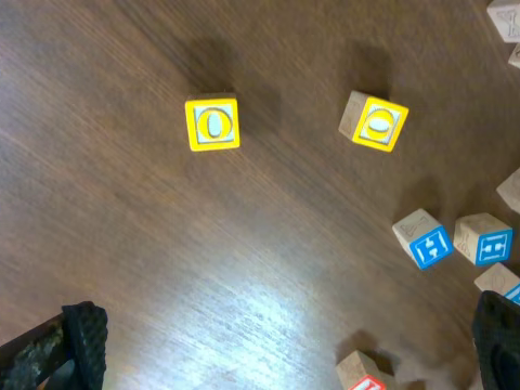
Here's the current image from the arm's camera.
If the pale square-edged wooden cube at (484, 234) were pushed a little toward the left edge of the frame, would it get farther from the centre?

no

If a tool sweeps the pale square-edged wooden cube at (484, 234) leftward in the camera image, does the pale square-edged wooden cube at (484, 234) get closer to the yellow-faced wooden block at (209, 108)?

yes

